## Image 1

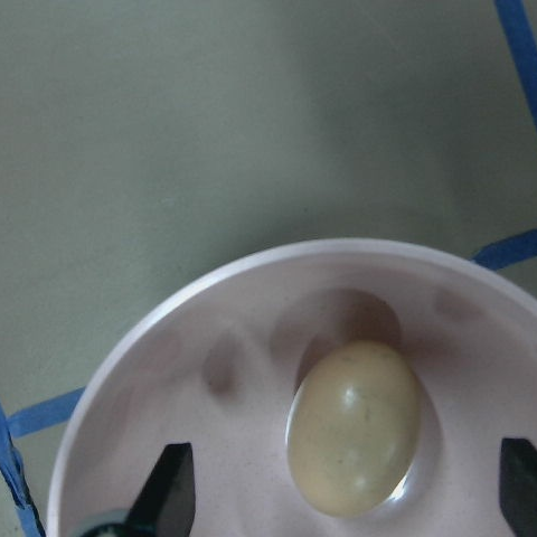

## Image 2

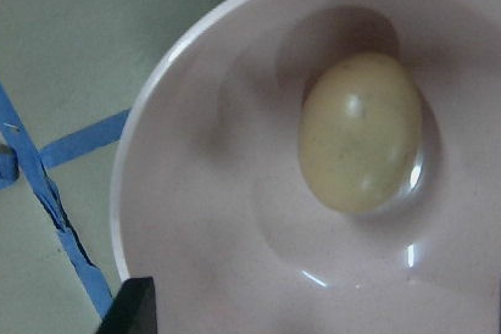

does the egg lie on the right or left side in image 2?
right

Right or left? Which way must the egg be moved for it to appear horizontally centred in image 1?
left

